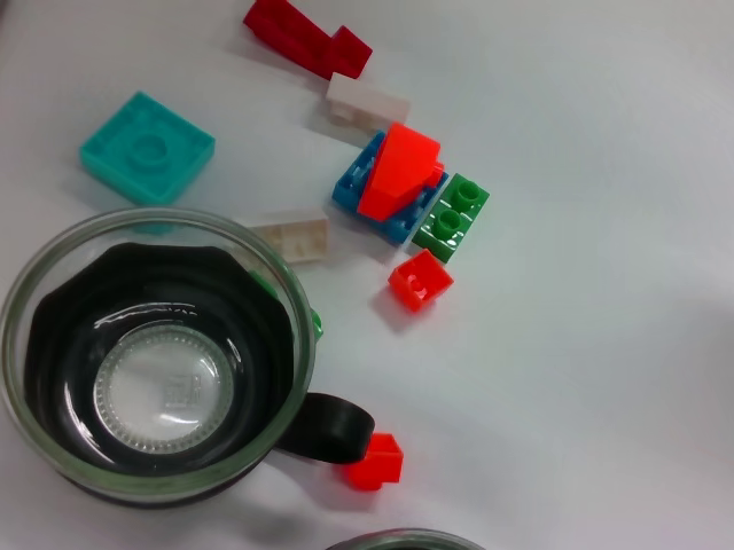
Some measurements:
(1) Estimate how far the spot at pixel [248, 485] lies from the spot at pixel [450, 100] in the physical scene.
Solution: 17.3 cm
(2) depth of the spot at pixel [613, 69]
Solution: 31.9 cm
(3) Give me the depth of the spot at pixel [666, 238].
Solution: 28.5 cm
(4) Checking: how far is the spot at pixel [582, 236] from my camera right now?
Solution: 27.6 cm
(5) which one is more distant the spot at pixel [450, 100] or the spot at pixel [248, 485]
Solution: the spot at pixel [450, 100]
